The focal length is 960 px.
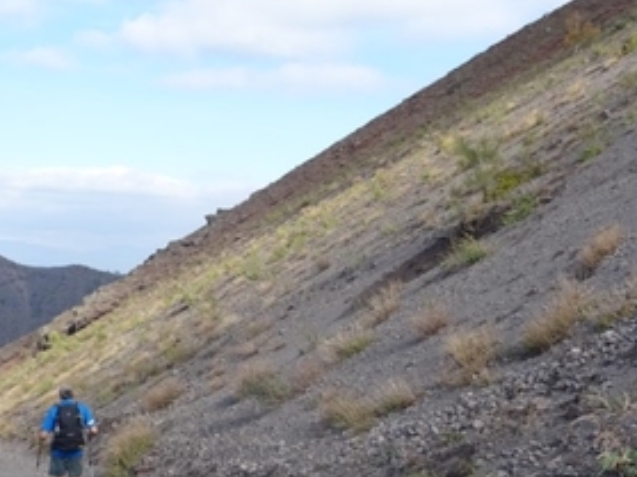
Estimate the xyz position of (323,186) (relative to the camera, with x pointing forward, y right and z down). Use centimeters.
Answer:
(4182, 17, -220)

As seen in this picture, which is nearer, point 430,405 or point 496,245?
point 430,405

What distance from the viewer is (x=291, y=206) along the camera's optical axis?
40656 mm

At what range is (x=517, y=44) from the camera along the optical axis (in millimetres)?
47827

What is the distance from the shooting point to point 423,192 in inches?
986

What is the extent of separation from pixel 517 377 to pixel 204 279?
23.0 meters

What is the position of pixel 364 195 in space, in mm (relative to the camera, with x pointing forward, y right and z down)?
(30730, 1424, -1326)

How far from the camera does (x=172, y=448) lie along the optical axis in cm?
1431

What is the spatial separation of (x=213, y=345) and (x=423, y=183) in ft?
28.1

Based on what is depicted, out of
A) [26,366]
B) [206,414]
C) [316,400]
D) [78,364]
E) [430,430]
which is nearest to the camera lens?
[430,430]

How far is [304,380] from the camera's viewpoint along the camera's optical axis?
13.7 meters

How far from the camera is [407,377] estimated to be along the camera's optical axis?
1169cm

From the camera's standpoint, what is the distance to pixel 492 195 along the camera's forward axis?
18632 millimetres

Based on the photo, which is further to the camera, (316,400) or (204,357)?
(204,357)

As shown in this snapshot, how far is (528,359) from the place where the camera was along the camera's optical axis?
33.5 ft

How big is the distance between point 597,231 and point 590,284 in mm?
1757

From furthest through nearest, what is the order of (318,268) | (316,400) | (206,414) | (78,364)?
1. (78,364)
2. (318,268)
3. (206,414)
4. (316,400)

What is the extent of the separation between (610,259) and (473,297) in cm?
215

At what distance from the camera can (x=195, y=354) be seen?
68.4ft

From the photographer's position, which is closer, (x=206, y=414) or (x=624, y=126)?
(x=206, y=414)

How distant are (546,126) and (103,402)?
12.2m

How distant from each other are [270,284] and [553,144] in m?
7.80

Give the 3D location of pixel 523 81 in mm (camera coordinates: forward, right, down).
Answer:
(37844, 7797, -5909)
